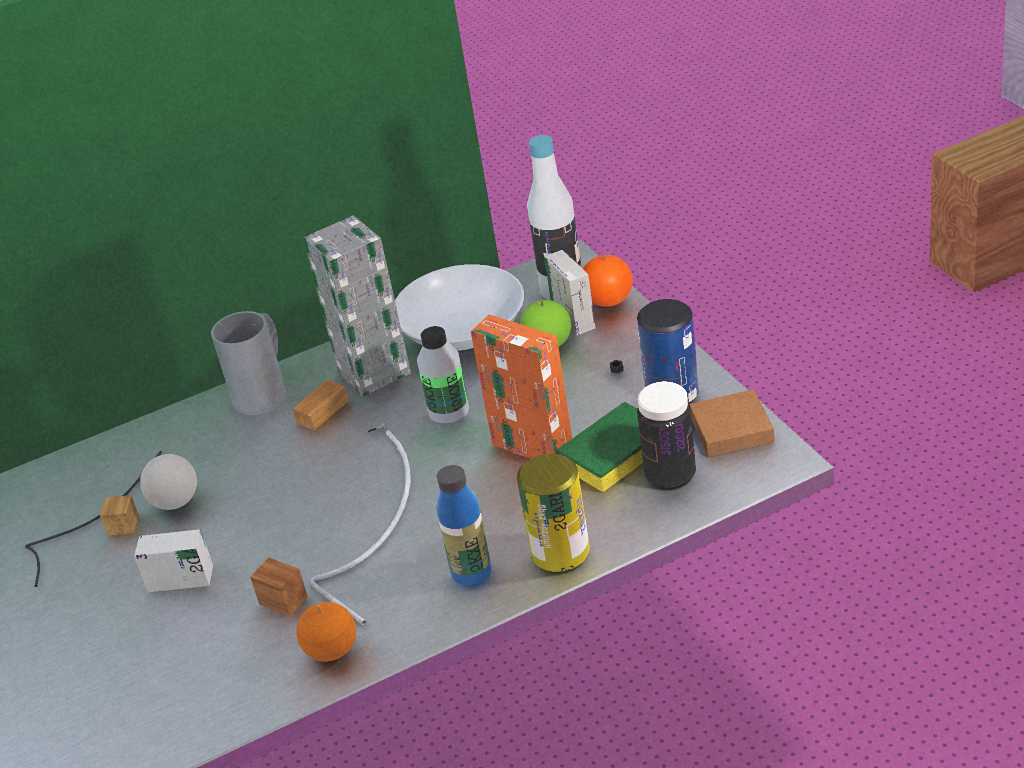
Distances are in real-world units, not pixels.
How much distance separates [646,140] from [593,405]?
6.346 feet

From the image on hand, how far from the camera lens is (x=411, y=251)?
263.3cm

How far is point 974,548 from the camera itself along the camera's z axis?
266.1 centimetres

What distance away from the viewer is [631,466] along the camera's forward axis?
6.238 ft

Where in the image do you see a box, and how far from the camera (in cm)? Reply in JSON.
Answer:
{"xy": [570, 290], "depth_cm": 208.8}

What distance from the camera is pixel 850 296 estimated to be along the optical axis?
10.653 ft

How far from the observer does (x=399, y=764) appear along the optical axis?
2474 millimetres

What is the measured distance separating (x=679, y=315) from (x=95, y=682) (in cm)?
78.1

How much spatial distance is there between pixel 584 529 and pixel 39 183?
99.9 centimetres

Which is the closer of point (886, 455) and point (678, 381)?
point (678, 381)

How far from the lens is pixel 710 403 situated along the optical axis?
1.951 m

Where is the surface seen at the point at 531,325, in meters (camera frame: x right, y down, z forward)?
(0.025, -0.075, 2.081)

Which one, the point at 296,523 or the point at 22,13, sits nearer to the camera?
the point at 296,523

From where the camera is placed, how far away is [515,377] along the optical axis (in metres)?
1.876

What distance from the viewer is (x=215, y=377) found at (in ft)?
8.477

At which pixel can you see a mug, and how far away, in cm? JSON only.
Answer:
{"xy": [250, 361], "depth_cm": 204.4}

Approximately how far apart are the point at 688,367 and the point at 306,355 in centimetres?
53.7

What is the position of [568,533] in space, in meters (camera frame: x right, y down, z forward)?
(0.061, 0.161, 1.757)

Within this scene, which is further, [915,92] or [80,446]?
[915,92]
